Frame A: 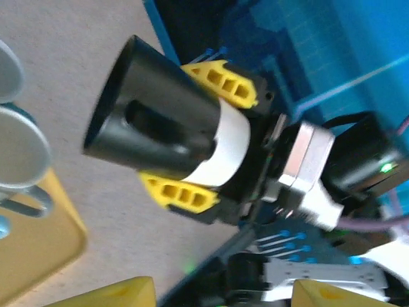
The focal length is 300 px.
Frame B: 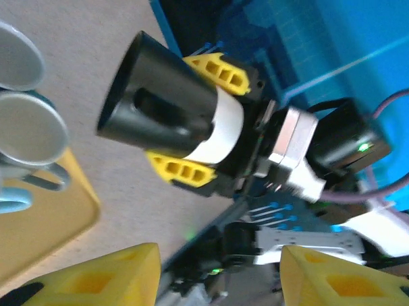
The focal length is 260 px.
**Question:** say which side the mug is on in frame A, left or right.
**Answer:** Left.

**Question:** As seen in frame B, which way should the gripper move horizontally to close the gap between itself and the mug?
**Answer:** Left.

